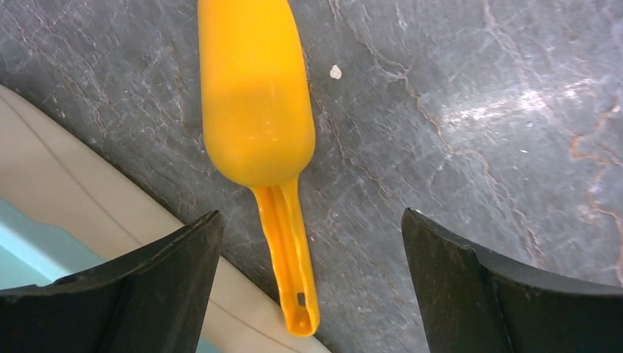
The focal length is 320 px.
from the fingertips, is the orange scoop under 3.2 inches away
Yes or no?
yes
